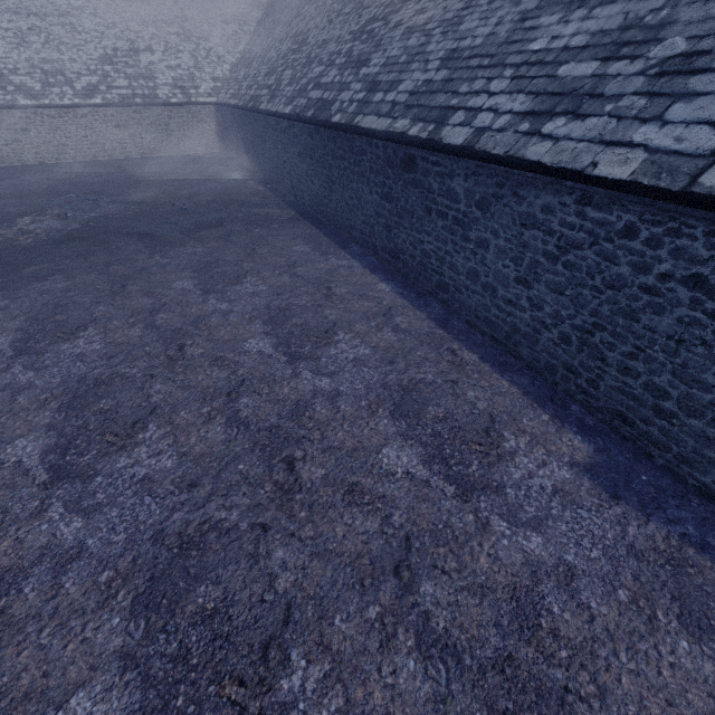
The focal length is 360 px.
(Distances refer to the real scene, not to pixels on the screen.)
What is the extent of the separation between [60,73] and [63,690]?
100ft

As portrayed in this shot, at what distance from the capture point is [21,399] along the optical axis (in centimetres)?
522

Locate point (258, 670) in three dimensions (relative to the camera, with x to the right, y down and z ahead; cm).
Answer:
(-77, 244, 278)

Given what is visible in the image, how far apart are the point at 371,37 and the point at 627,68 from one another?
8513 mm

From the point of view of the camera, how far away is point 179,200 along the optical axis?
1439 centimetres

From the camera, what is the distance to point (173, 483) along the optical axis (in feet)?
13.5

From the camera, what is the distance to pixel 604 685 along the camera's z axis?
2.71 m

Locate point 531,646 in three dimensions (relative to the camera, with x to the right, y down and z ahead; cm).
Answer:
(141, 234, 290)

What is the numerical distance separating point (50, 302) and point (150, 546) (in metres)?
6.76

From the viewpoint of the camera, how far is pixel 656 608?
310 centimetres

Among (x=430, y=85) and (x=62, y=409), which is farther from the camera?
(x=430, y=85)

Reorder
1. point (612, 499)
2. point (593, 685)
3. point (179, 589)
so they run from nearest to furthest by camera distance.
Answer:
point (593, 685)
point (179, 589)
point (612, 499)

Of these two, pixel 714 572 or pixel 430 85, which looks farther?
pixel 430 85

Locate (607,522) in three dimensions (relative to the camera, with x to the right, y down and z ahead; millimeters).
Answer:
(2596, 1713, 3717)

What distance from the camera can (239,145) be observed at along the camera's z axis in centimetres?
2114

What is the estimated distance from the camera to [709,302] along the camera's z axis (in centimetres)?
344

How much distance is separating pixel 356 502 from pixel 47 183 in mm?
22054

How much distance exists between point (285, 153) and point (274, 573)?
14611 mm

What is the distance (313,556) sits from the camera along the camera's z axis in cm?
346

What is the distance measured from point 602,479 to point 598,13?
6.08 metres

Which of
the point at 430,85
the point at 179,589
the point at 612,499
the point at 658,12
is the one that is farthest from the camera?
the point at 430,85

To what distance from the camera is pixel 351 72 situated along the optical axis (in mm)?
9828

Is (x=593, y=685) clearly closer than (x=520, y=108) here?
Yes
